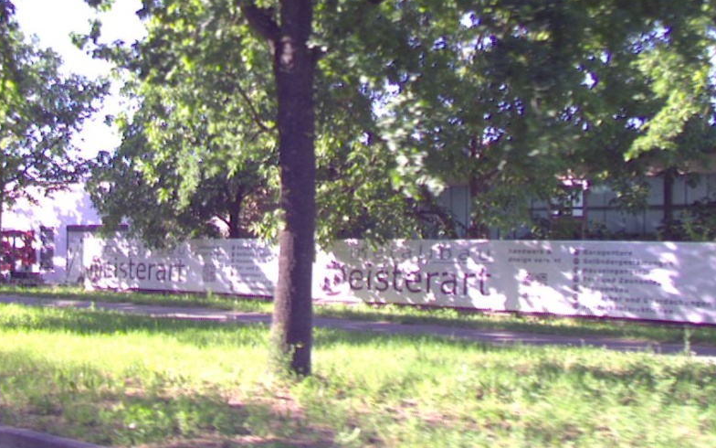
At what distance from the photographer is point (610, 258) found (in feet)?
67.5

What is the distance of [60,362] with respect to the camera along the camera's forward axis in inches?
399

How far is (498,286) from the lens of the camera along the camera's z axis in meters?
21.9

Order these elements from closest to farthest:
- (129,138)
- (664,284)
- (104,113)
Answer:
(664,284) → (129,138) → (104,113)

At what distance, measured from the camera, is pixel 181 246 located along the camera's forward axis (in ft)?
89.7

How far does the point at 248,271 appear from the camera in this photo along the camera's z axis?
84.9ft

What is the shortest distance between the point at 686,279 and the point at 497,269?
397 cm

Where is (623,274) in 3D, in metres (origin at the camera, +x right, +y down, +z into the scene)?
(5.40, 1.02, 20.37)

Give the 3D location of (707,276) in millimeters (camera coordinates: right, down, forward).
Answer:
(6721, 1005, 19523)

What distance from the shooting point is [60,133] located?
97.5 ft

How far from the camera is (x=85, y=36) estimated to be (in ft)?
36.8

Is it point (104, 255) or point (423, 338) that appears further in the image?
point (104, 255)

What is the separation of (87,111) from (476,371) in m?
22.3

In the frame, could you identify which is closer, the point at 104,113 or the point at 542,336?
the point at 542,336

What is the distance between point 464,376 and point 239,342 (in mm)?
4099

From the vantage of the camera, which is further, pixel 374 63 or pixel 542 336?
pixel 542 336

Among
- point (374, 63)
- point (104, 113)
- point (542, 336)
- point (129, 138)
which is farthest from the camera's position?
point (104, 113)

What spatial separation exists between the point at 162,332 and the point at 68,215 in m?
26.5

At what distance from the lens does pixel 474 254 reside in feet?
72.8

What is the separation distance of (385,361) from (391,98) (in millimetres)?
3151

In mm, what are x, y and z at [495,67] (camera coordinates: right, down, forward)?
(1113, -1281, 8004)

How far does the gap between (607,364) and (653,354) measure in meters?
1.05

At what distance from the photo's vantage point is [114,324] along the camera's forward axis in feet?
50.1
